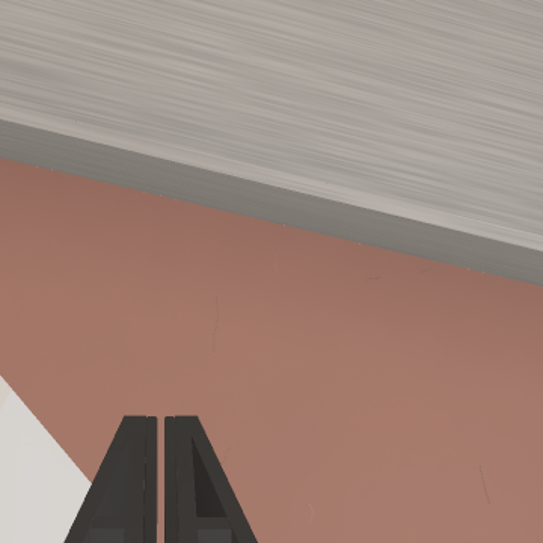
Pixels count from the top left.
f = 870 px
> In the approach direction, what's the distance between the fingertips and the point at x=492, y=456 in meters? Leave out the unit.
0.150
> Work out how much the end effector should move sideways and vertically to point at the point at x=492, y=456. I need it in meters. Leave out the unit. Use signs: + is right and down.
[+0.107, +0.104]
